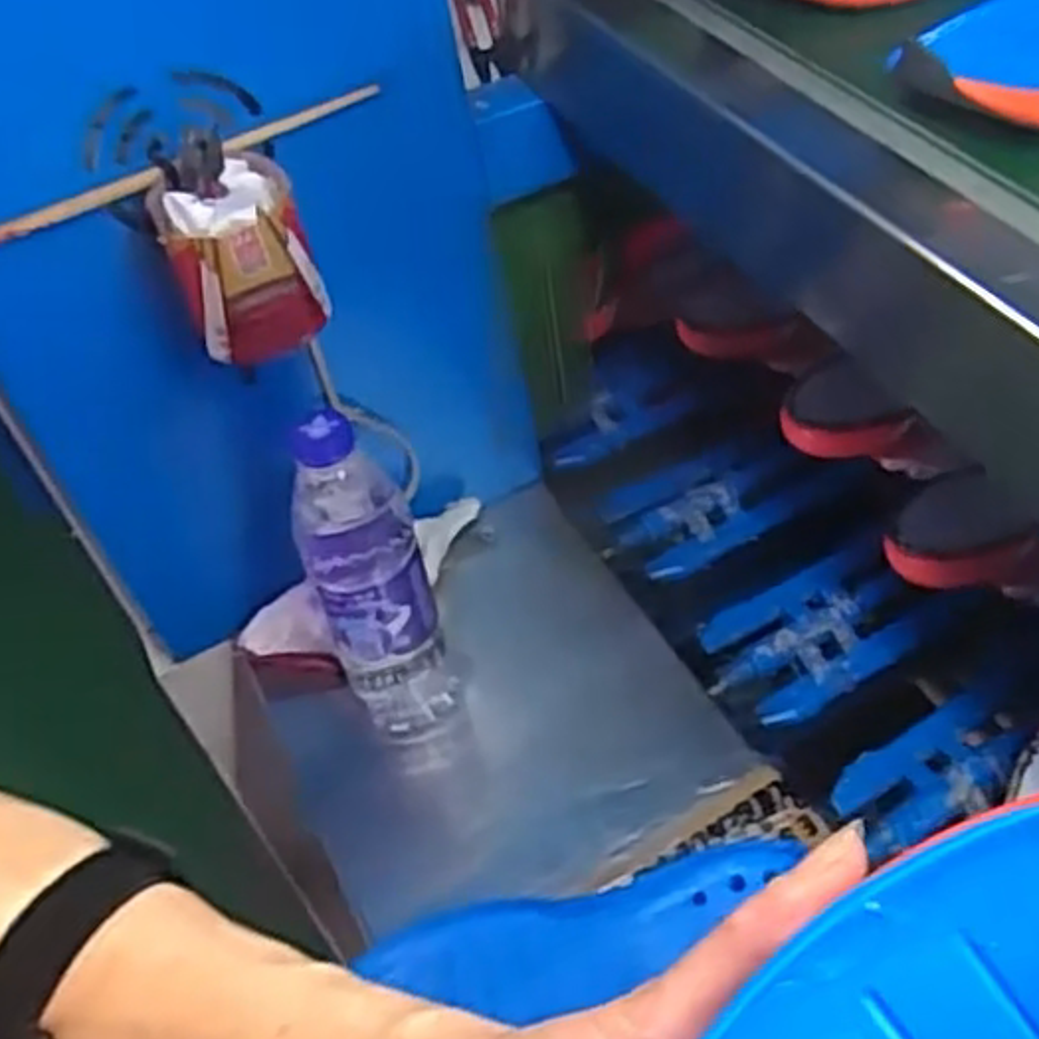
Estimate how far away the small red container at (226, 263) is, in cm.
58.6
